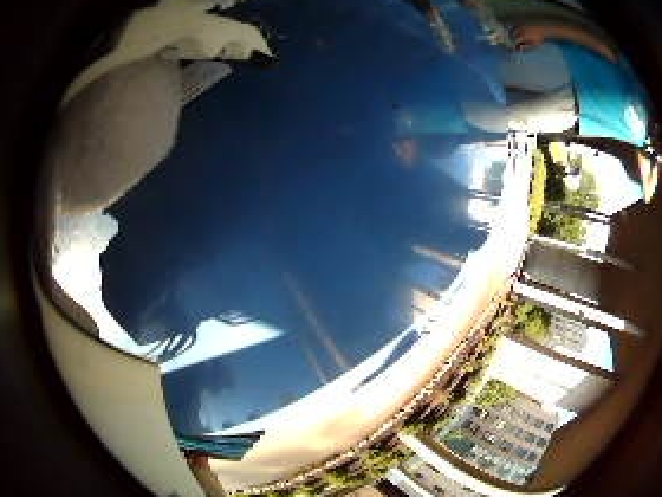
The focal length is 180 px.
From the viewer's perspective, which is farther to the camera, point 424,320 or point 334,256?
point 424,320

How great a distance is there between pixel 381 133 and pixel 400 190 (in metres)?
0.043

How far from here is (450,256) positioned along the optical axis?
187 millimetres

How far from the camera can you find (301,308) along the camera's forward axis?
10.8 cm

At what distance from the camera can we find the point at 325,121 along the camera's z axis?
0.081 metres

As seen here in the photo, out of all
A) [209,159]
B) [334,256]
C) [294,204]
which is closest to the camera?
[209,159]

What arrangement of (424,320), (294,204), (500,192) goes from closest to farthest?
(294,204), (424,320), (500,192)

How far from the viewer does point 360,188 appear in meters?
0.103

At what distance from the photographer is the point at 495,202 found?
0.817ft

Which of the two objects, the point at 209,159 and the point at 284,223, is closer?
the point at 209,159

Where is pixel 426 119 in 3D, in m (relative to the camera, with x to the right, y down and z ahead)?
(0.078, -0.108, 0.112)

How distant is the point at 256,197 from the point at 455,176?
0.619 feet

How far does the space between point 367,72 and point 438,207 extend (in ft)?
0.427

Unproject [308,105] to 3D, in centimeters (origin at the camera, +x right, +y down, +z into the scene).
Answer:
(-1.4, -7.3, 7.4)

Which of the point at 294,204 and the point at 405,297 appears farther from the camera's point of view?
the point at 405,297

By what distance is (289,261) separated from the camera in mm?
96

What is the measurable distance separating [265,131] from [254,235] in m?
0.050

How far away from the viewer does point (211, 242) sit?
0.075 metres

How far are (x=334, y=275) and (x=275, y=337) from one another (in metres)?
0.054

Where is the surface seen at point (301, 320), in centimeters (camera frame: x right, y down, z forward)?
(-1.9, 4.6, 11.1)

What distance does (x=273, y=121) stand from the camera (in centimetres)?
7.0

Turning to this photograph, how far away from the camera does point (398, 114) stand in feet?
0.326

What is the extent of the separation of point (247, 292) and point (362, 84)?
139 mm
